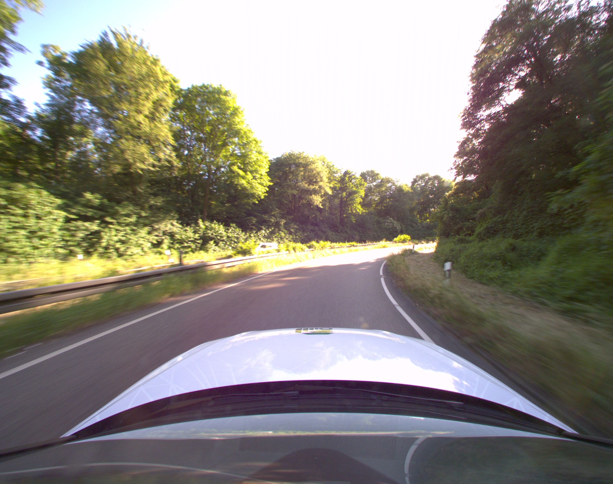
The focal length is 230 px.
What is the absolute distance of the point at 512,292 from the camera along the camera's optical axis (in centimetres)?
692

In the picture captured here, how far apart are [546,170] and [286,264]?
14.4 metres

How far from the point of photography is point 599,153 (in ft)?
16.6

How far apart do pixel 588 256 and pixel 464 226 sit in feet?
61.3

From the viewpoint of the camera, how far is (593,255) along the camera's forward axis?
6253 millimetres

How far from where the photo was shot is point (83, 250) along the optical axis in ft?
51.0

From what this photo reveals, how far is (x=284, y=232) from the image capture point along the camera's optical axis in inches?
1378

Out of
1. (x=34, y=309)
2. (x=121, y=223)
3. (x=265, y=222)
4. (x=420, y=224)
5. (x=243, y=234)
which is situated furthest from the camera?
(x=420, y=224)

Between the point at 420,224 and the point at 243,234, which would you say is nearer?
the point at 243,234

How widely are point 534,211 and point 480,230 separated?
268 cm

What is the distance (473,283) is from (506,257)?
7.05ft

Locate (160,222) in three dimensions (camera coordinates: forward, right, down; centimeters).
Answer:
(2097, -1371, -168)

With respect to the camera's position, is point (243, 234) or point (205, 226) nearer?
point (205, 226)

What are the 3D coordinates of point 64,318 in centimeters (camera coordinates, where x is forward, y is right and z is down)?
(362, -389, 122)

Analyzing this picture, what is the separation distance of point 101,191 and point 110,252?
8078 millimetres

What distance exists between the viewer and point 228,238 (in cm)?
2701

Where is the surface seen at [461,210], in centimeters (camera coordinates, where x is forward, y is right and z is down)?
(2754, 1815, -361)

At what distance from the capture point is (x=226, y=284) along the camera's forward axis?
775 centimetres

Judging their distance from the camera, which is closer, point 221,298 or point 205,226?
point 221,298

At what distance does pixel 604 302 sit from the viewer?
15.7 feet

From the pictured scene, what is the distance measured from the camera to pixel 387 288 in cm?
751

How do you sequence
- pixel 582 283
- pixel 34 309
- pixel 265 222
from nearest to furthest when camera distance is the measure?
pixel 34 309, pixel 582 283, pixel 265 222

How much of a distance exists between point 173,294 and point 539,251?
13369 millimetres
